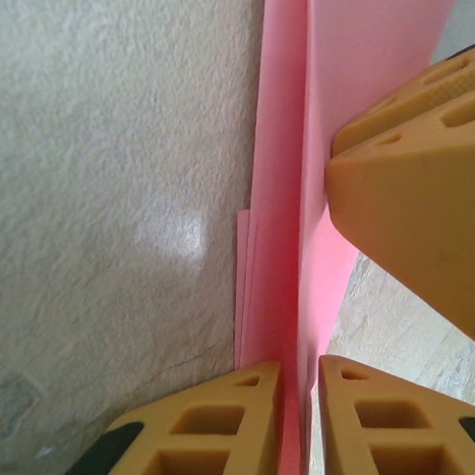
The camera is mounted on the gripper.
**Question:** Exercise: find the lateral displacement from the fingertips to the pink sheet at pixel <341, 45>.
**Answer:** right 0.9 cm

